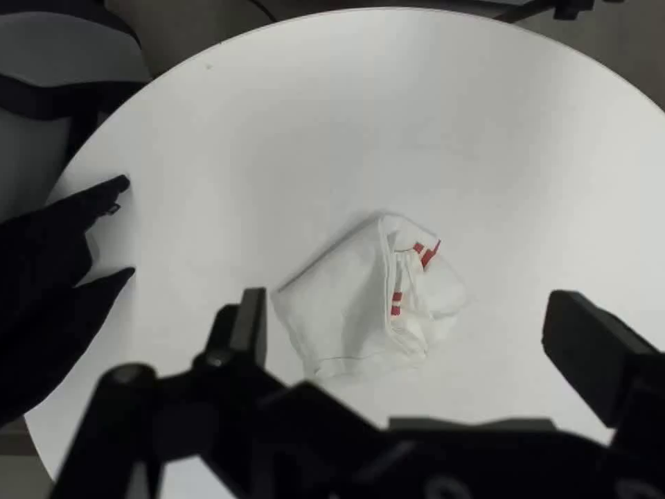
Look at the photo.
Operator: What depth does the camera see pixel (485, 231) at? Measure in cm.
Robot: 58
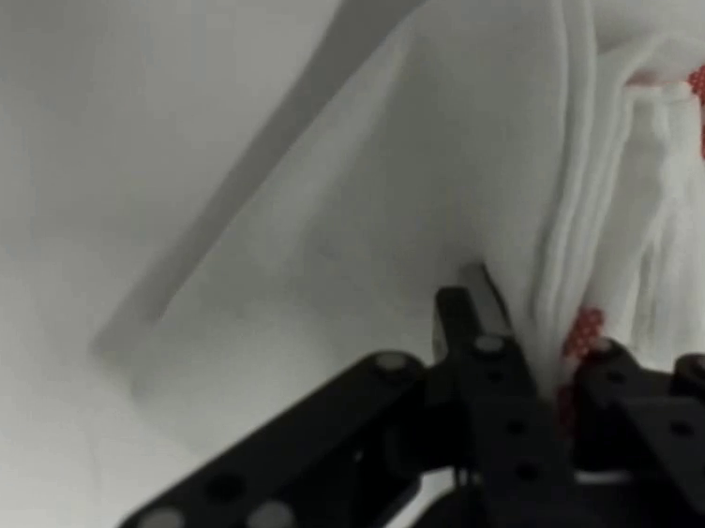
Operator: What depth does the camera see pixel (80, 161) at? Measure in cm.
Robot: 16
